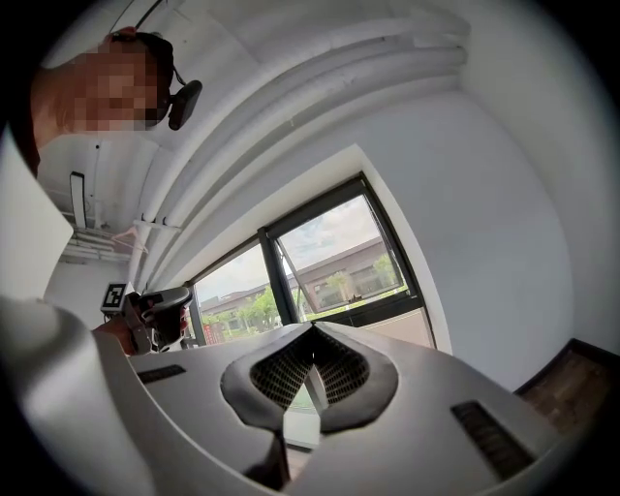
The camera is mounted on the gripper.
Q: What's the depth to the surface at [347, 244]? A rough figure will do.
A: roughly 110 centimeters
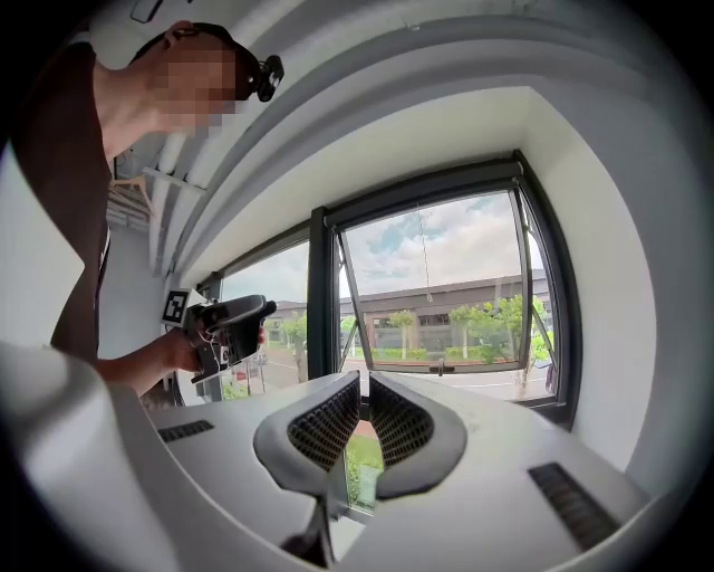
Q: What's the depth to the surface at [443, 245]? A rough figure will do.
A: roughly 66 centimeters
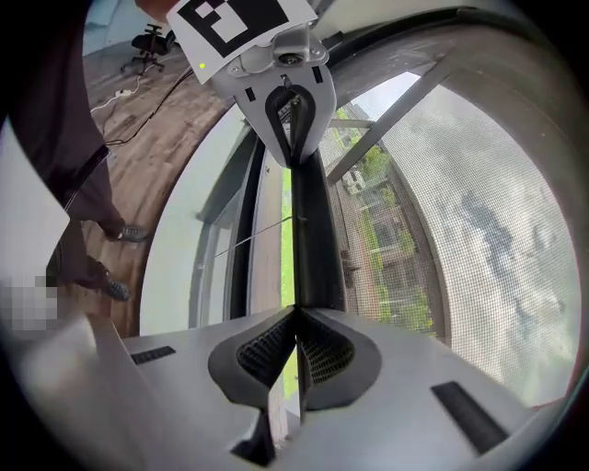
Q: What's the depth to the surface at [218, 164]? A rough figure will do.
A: roughly 114 centimeters
